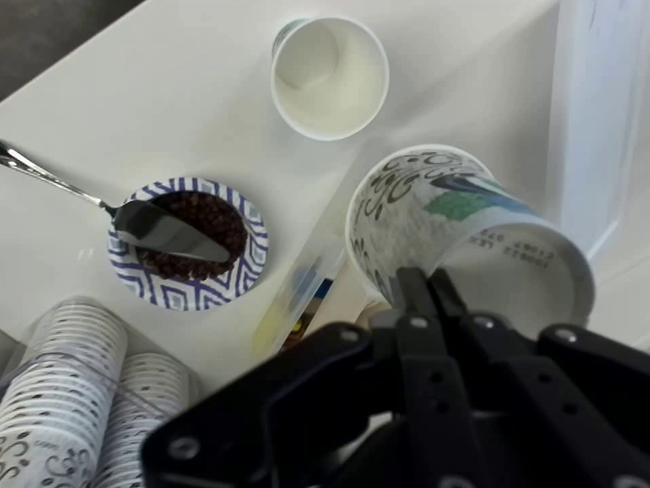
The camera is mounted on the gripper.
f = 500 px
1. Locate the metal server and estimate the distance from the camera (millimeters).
(166, 233), 472 mm
